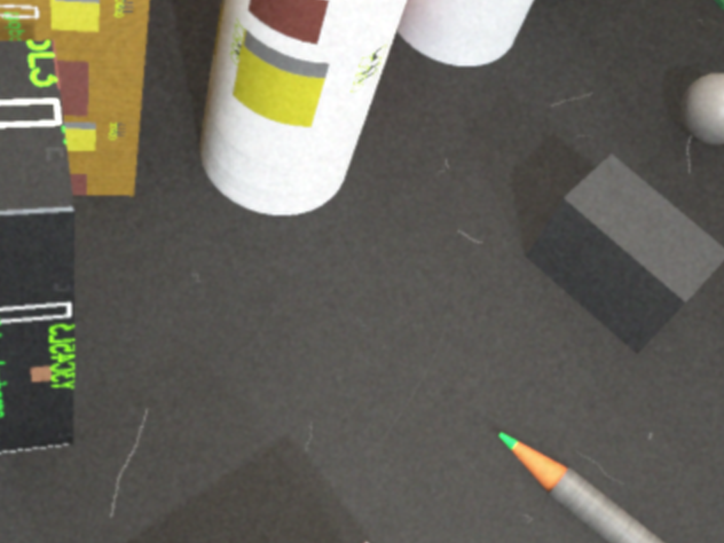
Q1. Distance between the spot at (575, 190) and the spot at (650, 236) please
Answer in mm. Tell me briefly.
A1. About 42 mm, straight-line.

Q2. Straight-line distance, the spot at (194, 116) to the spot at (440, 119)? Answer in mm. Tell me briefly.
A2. 134 mm

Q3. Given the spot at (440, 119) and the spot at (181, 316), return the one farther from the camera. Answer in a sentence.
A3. The more distant is the spot at (440, 119).

